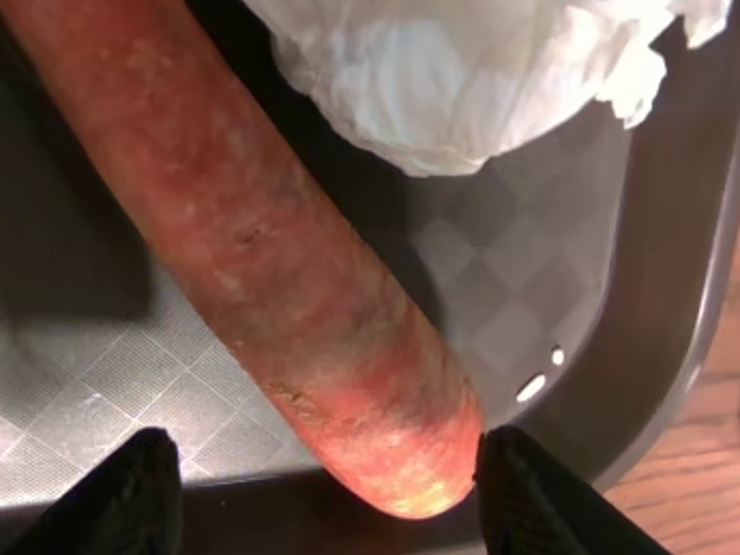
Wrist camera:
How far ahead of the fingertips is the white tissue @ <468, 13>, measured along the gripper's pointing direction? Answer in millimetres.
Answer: 15
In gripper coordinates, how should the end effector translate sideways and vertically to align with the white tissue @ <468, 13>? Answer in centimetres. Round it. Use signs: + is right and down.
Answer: 2, -6
